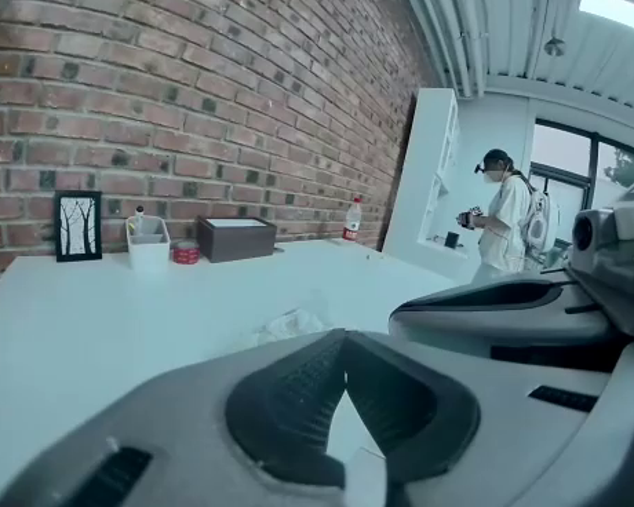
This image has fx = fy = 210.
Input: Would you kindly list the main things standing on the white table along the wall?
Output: Framed picture, white container, red roll-like item, dark box, bottle
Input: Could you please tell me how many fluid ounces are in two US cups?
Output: 16 US fluid ounces
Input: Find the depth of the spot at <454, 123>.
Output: Roughly 1199 mm.
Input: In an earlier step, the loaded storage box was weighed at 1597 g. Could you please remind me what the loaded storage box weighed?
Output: 1597 g
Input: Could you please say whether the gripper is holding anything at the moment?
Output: The gripper doesn't appear to be holding anything.
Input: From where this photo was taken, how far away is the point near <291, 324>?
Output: Roughly 259 mm.
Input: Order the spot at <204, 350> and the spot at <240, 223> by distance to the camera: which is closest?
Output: The spot at <204, 350>.
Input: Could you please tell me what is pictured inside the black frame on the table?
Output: Bare trees
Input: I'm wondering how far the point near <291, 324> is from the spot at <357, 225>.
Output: Roughly 699 mm.
